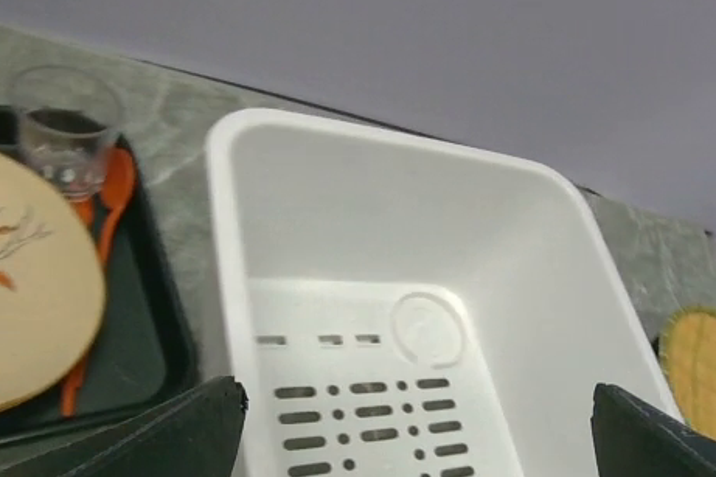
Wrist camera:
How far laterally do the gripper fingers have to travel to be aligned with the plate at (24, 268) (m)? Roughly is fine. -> 0.26 m left
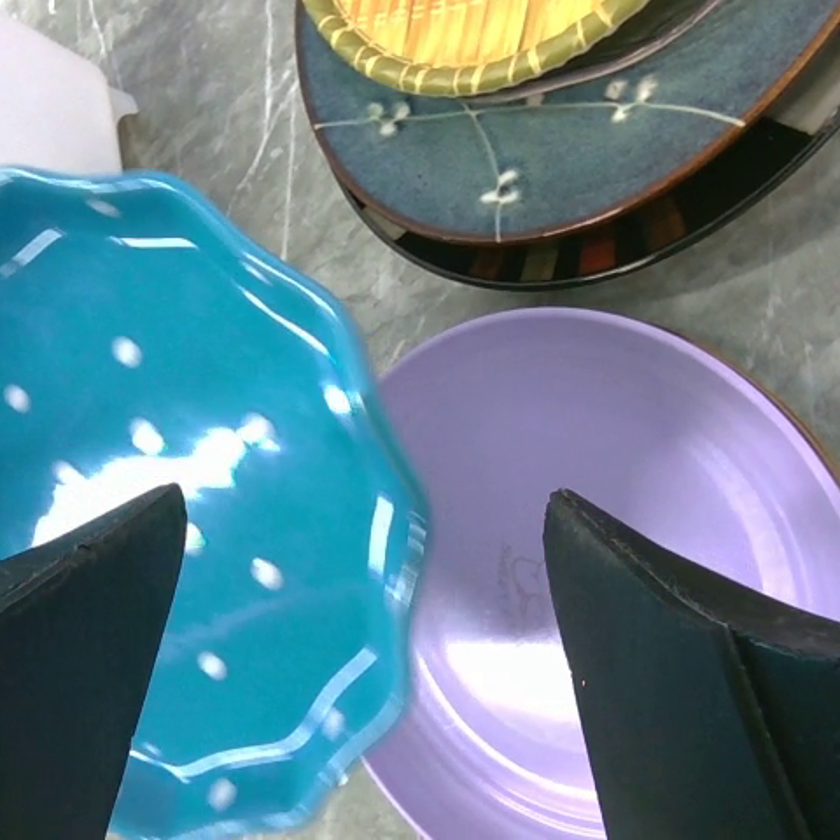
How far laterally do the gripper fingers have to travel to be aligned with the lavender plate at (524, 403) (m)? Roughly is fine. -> 0.06 m right
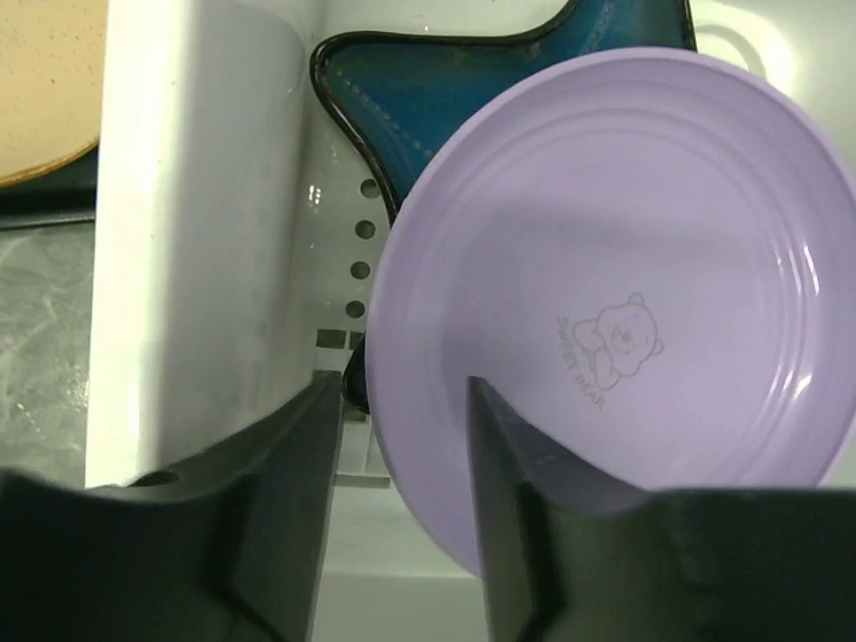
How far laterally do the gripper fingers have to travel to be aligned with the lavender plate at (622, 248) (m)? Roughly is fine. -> 0.08 m right
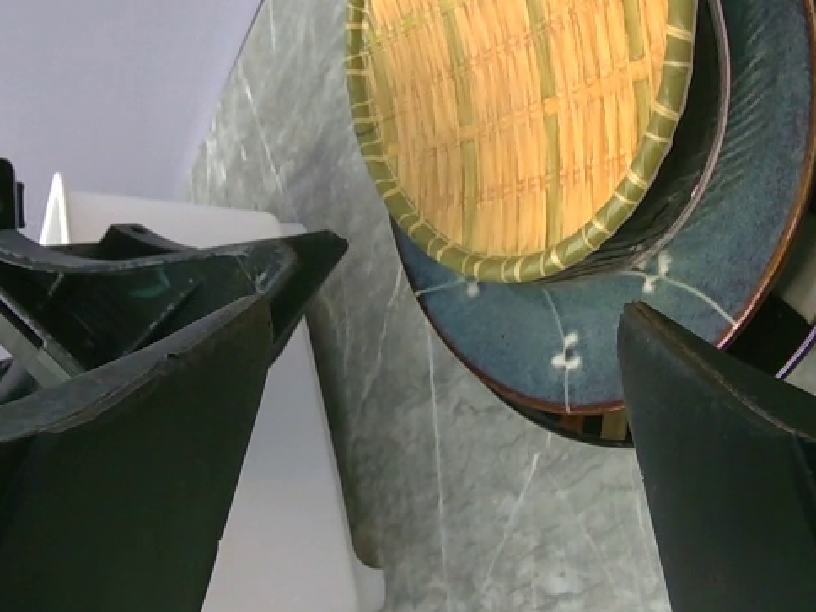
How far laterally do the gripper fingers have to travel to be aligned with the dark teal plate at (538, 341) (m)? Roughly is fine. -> 0.03 m right
